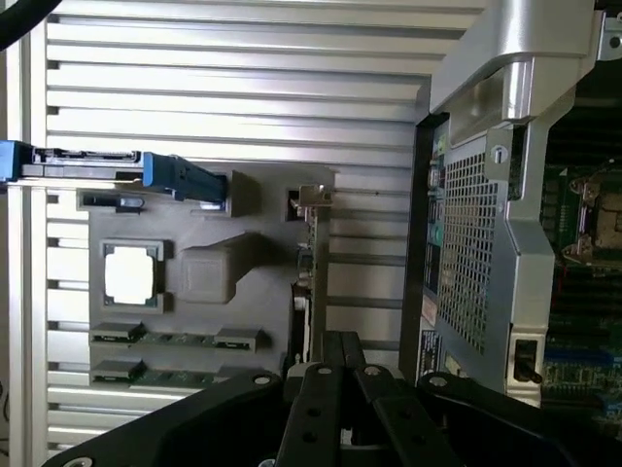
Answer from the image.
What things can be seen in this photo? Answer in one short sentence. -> There is a black gripper, a grey plate holding electronic parts, a blue-ended part, a silver metal piece with a mesh panel, and green circuit boards.
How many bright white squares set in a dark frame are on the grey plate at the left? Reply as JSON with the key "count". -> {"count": 1}
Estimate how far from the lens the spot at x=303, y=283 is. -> 27.4 centimeters
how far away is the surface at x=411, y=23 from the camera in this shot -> 32.6 centimeters
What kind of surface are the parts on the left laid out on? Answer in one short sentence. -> They are on a ridged, silver-coloured metal surface with a flat grey plate on it.
